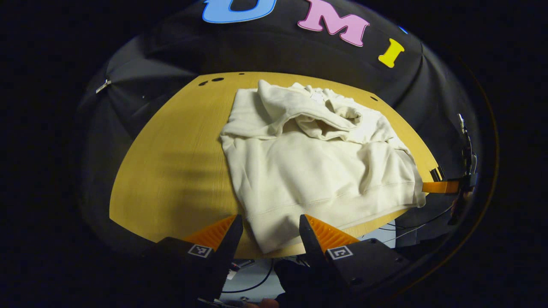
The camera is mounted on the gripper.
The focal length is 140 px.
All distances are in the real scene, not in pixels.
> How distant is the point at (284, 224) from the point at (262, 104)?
28.5 centimetres
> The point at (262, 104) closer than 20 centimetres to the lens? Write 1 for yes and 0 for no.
0
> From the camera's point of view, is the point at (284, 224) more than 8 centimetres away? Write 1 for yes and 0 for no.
1
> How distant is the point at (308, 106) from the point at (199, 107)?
29.4 centimetres
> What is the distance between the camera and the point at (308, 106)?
21.3 centimetres
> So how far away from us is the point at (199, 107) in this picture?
31.9 centimetres
